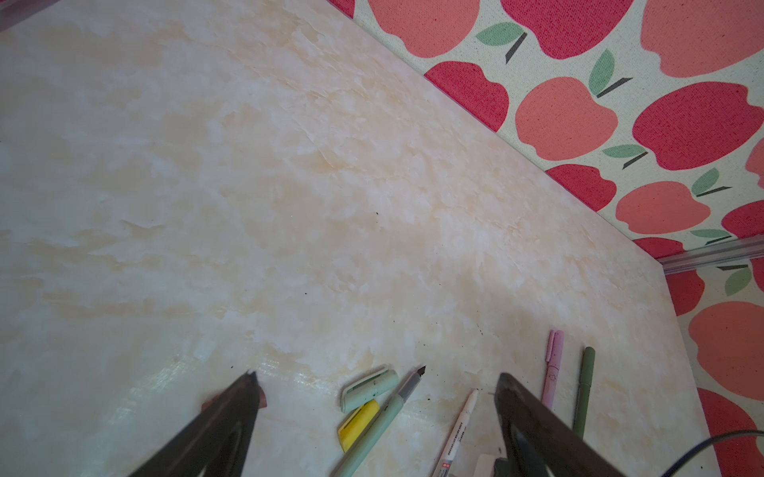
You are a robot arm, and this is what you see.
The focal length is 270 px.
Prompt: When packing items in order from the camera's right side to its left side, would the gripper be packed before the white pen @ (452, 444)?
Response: no

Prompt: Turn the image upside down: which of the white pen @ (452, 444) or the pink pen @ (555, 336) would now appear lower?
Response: the pink pen

